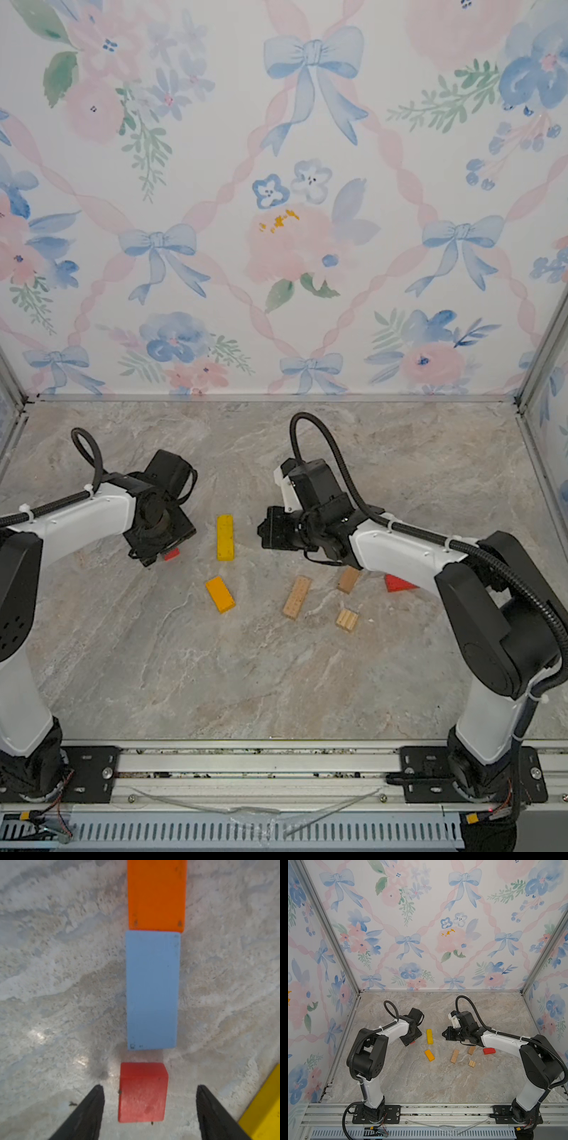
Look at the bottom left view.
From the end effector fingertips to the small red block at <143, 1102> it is 9 mm.
